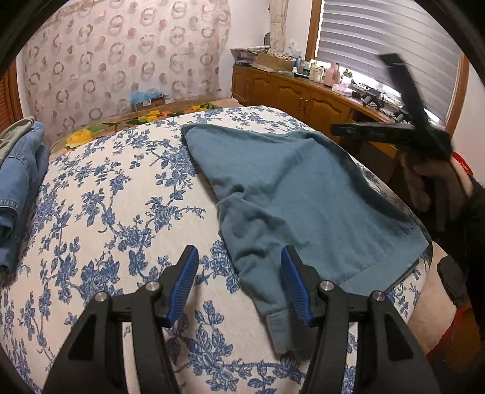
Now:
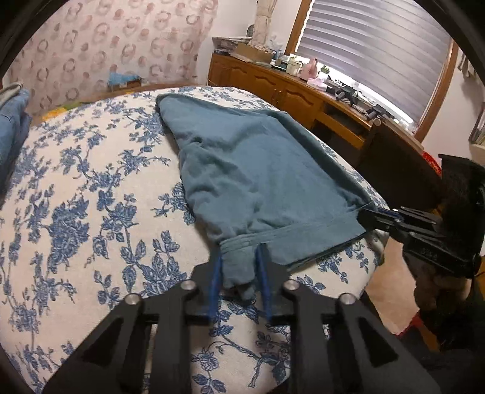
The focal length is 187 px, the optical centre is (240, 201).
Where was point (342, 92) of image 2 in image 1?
[367, 96]
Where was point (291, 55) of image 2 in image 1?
[312, 60]
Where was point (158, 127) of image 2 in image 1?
[187, 166]
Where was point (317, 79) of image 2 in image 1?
[341, 85]
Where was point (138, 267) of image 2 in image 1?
[182, 339]
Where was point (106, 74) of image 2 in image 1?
[128, 92]
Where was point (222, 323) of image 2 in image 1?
[266, 387]
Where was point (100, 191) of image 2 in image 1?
[130, 252]
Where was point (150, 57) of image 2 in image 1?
[171, 74]
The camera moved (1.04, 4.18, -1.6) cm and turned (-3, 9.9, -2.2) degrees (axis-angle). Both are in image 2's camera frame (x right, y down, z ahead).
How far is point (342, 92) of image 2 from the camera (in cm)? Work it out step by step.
Same point in image 1: (367, 96)
Lens distortion: too large to triangulate
Estimated depth ≈ 101.2 cm
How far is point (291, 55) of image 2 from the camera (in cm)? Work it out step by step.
Same point in image 1: (312, 60)
Lens distortion: too large to triangulate
Estimated depth ≈ 141.8 cm
